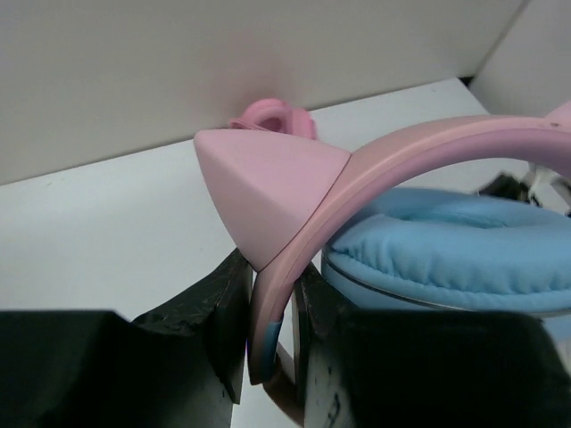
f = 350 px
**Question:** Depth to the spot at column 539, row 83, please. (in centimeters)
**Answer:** About 76.3 cm.

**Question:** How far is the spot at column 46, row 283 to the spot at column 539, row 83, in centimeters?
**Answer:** Around 103.9 cm, point to point.

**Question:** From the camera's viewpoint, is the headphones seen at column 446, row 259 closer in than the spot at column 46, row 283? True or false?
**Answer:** True

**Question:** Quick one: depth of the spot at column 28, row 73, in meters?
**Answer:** The depth is 0.473 m.

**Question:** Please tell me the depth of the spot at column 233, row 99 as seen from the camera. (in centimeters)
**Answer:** It's about 66.3 cm away.

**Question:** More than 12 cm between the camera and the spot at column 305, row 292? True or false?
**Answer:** False

